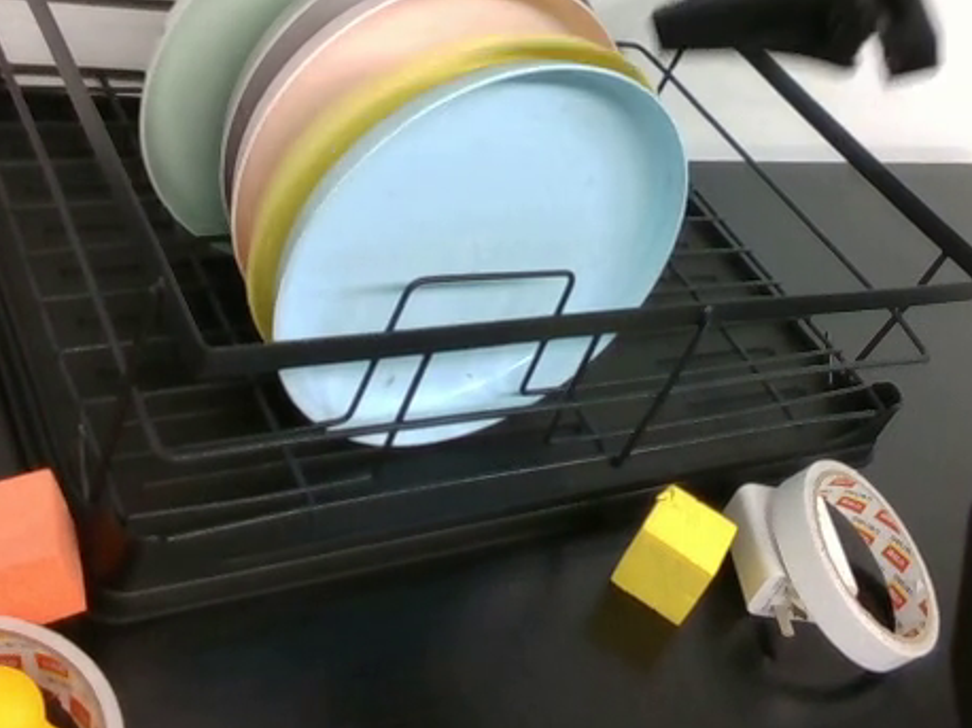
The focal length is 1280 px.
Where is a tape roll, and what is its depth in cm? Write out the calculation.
Position in the image: (816, 561)
Edge pixels: (806, 470), (902, 662)
Span in pixels = √((902 - 806)² + (662 - 470)²) = 215 px
Real span ≈ 9.3 cm
Distance = focal length · real span / span in pixels = 1280 · 9.3 / 215 = 55.4 cm
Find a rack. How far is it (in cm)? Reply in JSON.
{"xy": [206, 493], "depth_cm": 51.9}
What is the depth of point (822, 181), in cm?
98.8
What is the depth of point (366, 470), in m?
0.561
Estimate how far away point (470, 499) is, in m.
0.569
